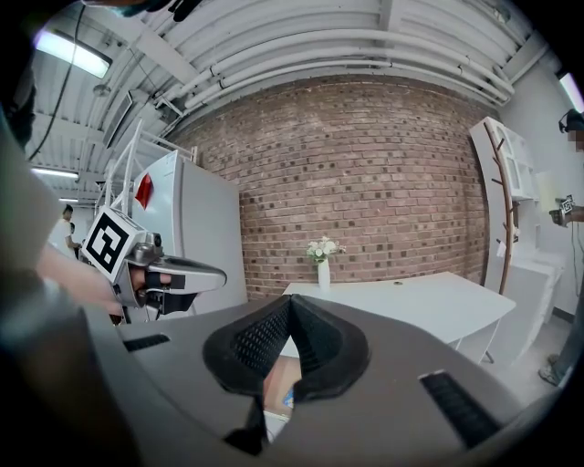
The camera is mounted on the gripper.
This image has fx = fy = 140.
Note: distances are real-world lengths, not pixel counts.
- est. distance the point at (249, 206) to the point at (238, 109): 101.3 cm
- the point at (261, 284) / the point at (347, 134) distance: 127.6 cm
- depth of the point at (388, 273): 80.0 cm
